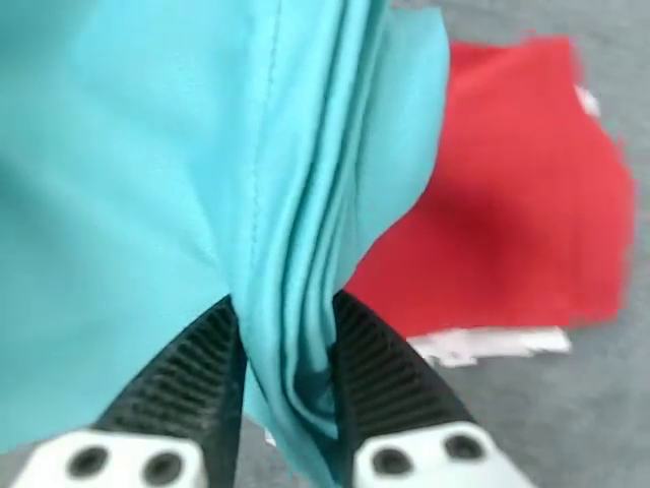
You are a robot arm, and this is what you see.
<question>Work out which of the red shirt at <508, 194> and the spot at pixel <159, 393> is closer to the camera.</question>
<answer>spot at pixel <159, 393></answer>
<question>Is the white shirt at <493, 347> less than 57 cm away from where the picture was taken?</question>
<answer>yes</answer>
<question>closest to cam between the spot at pixel <43, 405> and the spot at pixel <646, 422>?</question>
<answer>spot at pixel <43, 405></answer>
<question>checking depth order, the spot at pixel <320, 187> or the spot at pixel <480, 67> nearer the camera?</question>
<answer>spot at pixel <320, 187></answer>
<question>Can you tell how far the spot at pixel <394, 360> is from the camera (cm)? Leave out the unit.</question>
<answer>10.1</answer>
<question>how far is the spot at pixel <43, 405> from the white shirt at <493, 347> in real life
Give it in cm. Leave out the unit.</question>
<answer>20.5</answer>
